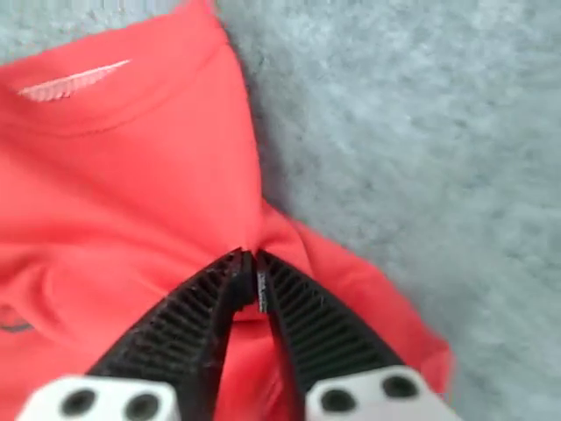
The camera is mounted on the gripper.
Distance from camera: which is greater, the spot at pixel (31, 80) or the spot at pixel (557, 388)?
The spot at pixel (557, 388)
Along the viewing direction, how far away is the spot at pixel (47, 290)? Roughly is fine.
15 centimeters
Compare the spot at pixel (79, 75) with the spot at pixel (352, 373): which one is closer to the camera?
The spot at pixel (352, 373)
What is the depth value of the spot at pixel (501, 59)? Roughly is fine.
13 centimeters
Report the depth value at the spot at pixel (101, 210). Roughly is fine.
14 centimeters
How far do you reckon the spot at pixel (79, 75) is from the spot at pixel (101, 210)? Roughly is fine.
5 centimeters
